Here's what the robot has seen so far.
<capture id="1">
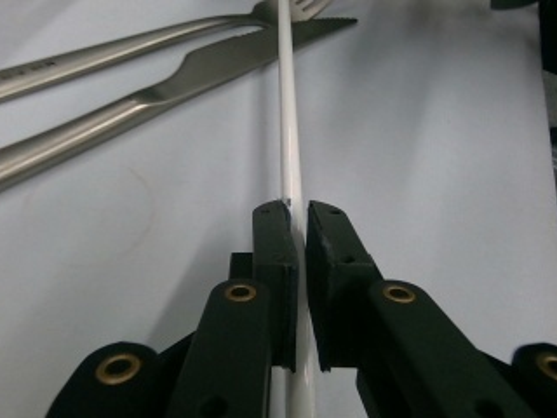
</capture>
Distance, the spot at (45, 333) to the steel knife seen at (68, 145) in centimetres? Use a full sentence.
Taking depth into account, the spot at (45, 333) and the steel knife seen at (68, 145) are 6.2 cm apart.

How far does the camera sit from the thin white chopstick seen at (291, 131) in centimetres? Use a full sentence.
The thin white chopstick seen at (291, 131) is at a depth of 13.0 cm.

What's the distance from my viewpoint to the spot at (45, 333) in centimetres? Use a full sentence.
The camera sees the spot at (45, 333) at a depth of 10.0 cm.

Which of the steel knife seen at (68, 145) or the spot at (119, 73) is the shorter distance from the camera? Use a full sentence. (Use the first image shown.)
Between the spot at (119, 73) and the steel knife seen at (68, 145), the nearer to the camera turns out to be the steel knife seen at (68, 145).

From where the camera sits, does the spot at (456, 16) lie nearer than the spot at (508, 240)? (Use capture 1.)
No.

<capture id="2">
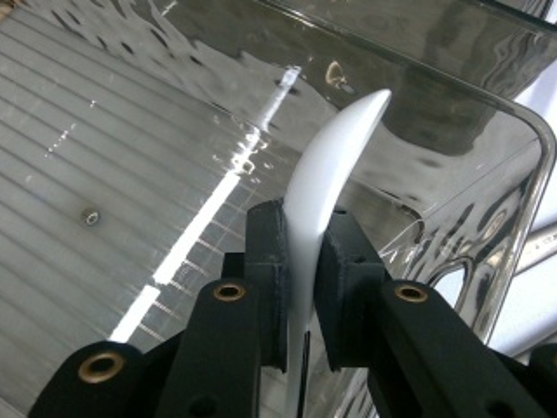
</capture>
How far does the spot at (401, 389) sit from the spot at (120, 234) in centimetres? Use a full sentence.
A straight line from the spot at (120, 234) to the spot at (401, 389) would be 13.5 cm long.

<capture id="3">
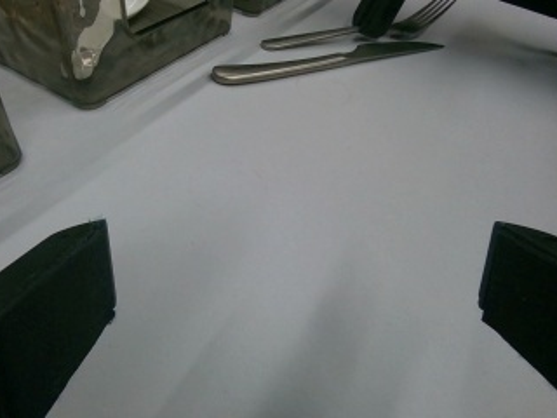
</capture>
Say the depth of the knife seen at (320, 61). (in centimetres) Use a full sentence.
The camera depth at the knife seen at (320, 61) is 28.4 cm.

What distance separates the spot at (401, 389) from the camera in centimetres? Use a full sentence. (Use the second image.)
The spot at (401, 389) is at a depth of 6.1 cm.

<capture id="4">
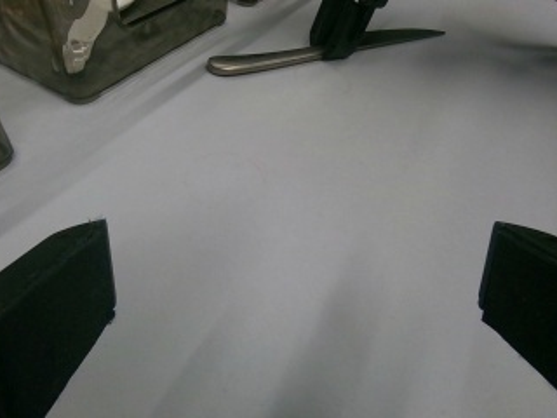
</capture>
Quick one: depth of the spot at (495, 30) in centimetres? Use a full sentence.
The camera's distance to the spot at (495, 30) comes out to 37.1 cm.

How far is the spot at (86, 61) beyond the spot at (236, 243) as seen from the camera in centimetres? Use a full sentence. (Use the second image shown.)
The depth gap between the spot at (236, 243) and the farther spot at (86, 61) is 2.6 cm.

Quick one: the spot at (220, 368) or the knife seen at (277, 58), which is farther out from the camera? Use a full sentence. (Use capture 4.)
Looking at the knife seen at (277, 58) and the spot at (220, 368), the one further back is the knife seen at (277, 58).

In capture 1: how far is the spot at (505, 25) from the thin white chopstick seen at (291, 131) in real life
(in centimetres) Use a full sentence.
distance from the thin white chopstick seen at (291, 131) to the spot at (505, 25) is roughly 18.4 cm

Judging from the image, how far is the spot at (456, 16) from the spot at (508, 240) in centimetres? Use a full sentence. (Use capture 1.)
As the crow flies, the spot at (456, 16) to the spot at (508, 240) is 14.4 cm.

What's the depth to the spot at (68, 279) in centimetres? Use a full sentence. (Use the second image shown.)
Along the camera's viewing axis, the spot at (68, 279) is 15.5 cm out.

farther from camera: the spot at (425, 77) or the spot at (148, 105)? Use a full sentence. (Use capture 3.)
Of the pair the spot at (425, 77) and the spot at (148, 105), the one farther out is the spot at (425, 77).

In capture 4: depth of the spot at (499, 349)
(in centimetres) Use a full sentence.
The camera sees the spot at (499, 349) at a depth of 15.5 cm.

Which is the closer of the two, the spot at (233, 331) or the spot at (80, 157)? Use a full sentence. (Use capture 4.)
Between the spot at (233, 331) and the spot at (80, 157), the one that comes first in depth is the spot at (233, 331).

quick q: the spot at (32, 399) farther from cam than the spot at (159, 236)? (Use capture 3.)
No.

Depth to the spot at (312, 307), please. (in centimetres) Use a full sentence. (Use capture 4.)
The estimated depth of the spot at (312, 307) from the camera is 15.2 cm.

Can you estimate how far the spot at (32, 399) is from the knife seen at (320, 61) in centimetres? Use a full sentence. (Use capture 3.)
A string stretched from the knife seen at (320, 61) to the spot at (32, 399) would measure 27.5 cm.

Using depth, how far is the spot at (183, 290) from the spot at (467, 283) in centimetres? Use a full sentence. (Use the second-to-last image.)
The Euclidean distance from the spot at (183, 290) to the spot at (467, 283) measures 13.1 cm.

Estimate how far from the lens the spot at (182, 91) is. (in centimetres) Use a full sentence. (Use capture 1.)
The distance between the lens and the spot at (182, 91) is 14.9 cm.

